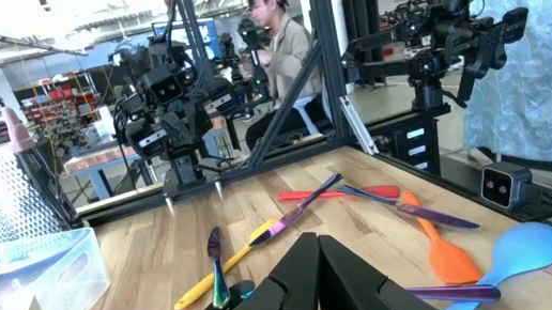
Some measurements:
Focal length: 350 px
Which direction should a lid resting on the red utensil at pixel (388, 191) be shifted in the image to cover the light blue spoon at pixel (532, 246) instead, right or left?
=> right
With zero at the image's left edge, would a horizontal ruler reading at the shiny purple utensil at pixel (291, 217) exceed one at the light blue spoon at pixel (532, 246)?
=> no
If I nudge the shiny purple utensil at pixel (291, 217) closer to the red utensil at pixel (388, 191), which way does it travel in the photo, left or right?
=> right
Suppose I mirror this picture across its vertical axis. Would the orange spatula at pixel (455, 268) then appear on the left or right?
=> left
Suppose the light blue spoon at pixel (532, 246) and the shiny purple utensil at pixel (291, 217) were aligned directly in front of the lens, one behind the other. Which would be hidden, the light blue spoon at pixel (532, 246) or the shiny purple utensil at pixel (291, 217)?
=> the shiny purple utensil
